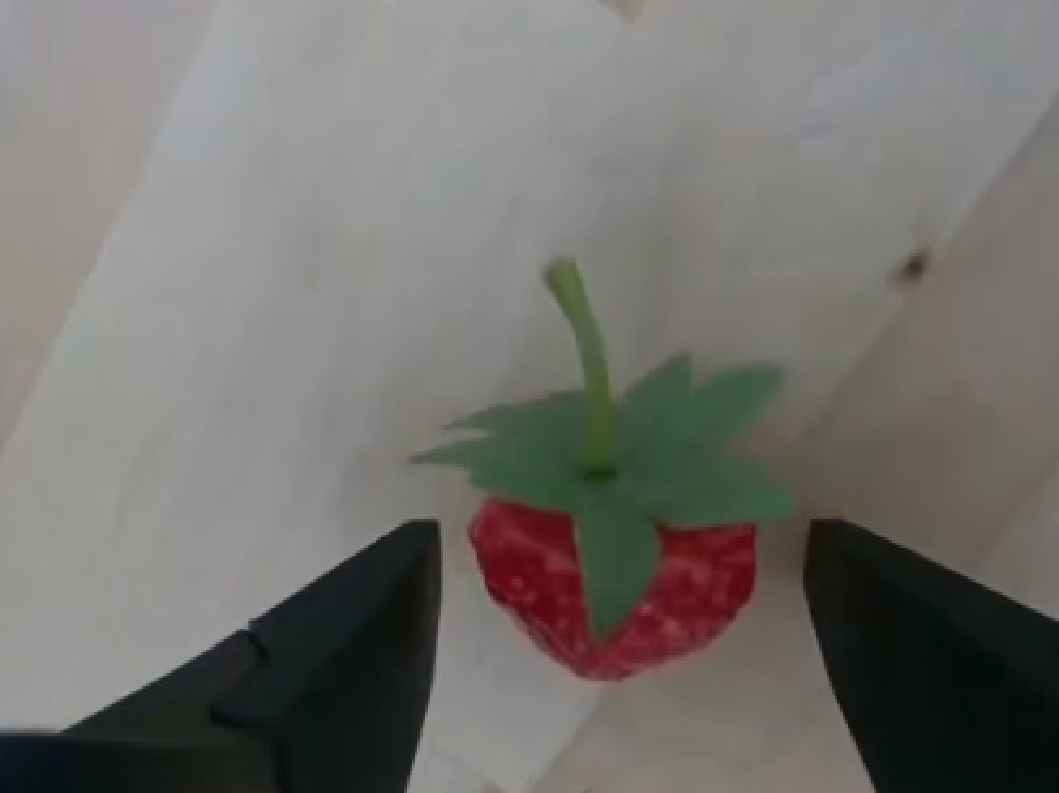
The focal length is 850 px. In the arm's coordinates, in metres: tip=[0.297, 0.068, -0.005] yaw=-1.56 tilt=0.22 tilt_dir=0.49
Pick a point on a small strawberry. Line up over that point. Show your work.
Small strawberry: pixel (611, 554)
Going straight down, the gripper lands at: (632, 564)
Gap right in the picture ≈ -0.002 m
Gap up in the picture ≈ 0.004 m
Picture right, in the arm's axes = (cos(yaw), sin(yaw)) = (cos(-1.56), sin(-1.56)) = (0.011, -1.000)
Picture up, in the arm's axes = (-sin(yaw), cos(yaw)) = (1.000, 0.011)
Move = gap right * picture right + gap up * picture up = -0.002 * (0.011, -1.000) + 0.004 * (1.000, 0.011) = (0.004, 0.002) m
Goal = tip + move = (0.297, 0.068) + (0.004, 0.002) = (0.301, 0.070) m
Distance to move = sqrt(0.004^2 + 0.002^2) = 0.004 m
Lined up to begin with (within 0.02 m)? 0.004 < 0.02, so yes
